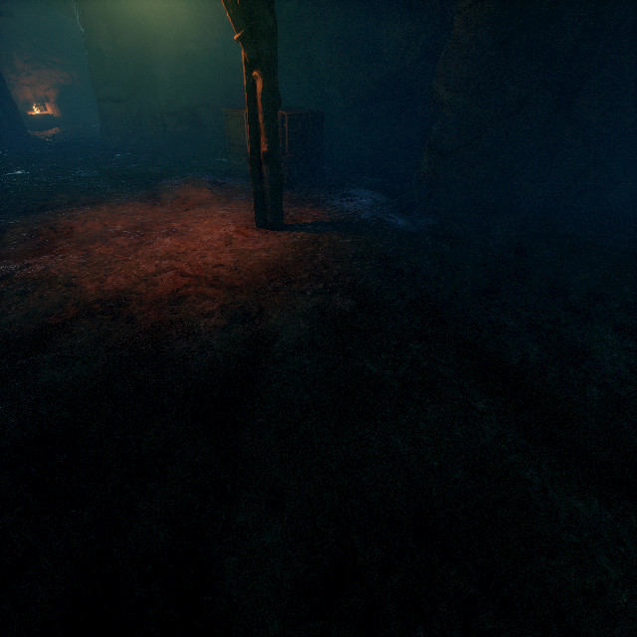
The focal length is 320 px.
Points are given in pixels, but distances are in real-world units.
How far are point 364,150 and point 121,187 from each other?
7258 millimetres

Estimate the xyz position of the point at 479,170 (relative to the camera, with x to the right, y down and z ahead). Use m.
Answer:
(3.39, -3.12, 6.73)

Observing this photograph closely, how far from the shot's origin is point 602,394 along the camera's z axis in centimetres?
305

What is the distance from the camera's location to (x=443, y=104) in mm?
6617

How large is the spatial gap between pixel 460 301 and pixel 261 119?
166 inches

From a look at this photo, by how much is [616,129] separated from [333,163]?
7.66 m

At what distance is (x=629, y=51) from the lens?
651 centimetres

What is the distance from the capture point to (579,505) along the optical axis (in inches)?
85.1

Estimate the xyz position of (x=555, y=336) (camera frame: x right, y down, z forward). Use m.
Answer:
(2.84, 0.22, 3.81)

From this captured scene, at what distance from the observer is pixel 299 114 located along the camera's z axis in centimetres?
819

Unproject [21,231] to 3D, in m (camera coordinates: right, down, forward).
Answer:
(-5.00, -1.46, 5.36)

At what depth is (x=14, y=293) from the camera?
4094 mm

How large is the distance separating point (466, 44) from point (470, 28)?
220 millimetres

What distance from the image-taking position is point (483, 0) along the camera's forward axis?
5.45 metres

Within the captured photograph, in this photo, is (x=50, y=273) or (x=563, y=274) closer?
(x=50, y=273)

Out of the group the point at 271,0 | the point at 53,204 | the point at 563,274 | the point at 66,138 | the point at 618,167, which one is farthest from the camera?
the point at 66,138

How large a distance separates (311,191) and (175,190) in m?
3.40

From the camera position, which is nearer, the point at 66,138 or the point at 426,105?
the point at 426,105

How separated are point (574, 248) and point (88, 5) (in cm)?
1439

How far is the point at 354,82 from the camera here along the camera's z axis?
378 inches

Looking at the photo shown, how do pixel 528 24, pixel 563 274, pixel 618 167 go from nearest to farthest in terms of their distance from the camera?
pixel 563 274 < pixel 528 24 < pixel 618 167

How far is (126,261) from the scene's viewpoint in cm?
490
